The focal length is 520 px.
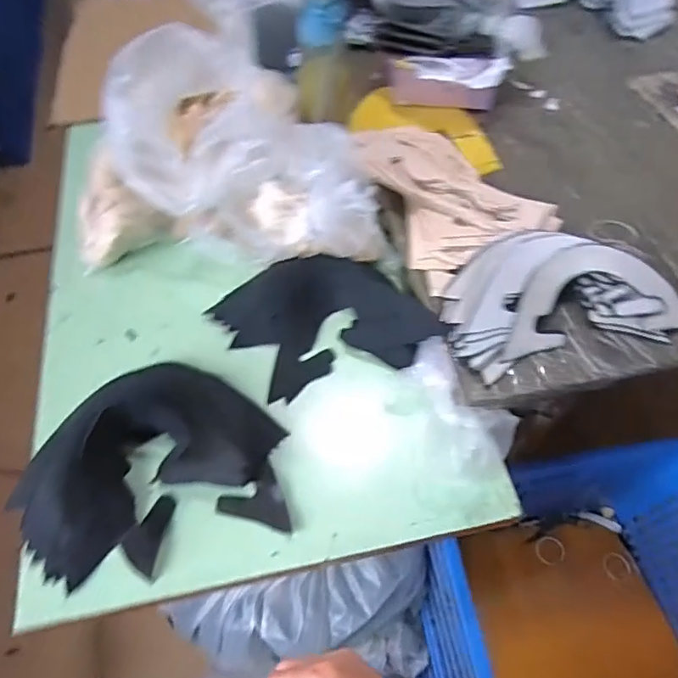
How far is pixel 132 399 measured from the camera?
1.885 ft

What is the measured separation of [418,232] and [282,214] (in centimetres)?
18.5

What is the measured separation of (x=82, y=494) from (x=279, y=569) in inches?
8.57

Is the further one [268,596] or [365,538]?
[268,596]

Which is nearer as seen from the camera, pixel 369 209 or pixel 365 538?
pixel 365 538

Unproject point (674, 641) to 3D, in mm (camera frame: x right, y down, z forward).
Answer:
(539, 486, 836)

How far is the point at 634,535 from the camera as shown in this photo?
3.011ft

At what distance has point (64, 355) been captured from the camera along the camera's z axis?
65.6 centimetres

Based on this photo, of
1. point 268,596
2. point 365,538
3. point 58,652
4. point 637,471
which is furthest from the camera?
point 58,652

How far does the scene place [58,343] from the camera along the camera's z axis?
2.187ft

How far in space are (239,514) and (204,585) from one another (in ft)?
0.247

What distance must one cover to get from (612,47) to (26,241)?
5.444ft

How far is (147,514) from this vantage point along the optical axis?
552mm

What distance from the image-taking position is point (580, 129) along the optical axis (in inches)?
34.42

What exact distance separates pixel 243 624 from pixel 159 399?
40.9 centimetres

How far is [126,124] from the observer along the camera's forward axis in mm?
667

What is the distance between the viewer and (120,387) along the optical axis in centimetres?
59.5

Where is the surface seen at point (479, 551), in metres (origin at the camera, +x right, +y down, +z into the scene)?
(0.251, 0.380, 0.928)

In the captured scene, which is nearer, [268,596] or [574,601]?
[268,596]

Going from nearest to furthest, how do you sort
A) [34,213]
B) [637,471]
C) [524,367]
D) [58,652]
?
[524,367]
[637,471]
[58,652]
[34,213]

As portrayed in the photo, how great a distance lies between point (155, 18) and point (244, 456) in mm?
1052

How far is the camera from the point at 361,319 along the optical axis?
0.687m

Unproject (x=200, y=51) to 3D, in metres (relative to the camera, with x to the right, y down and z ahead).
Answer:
(-0.187, -0.388, 0.700)
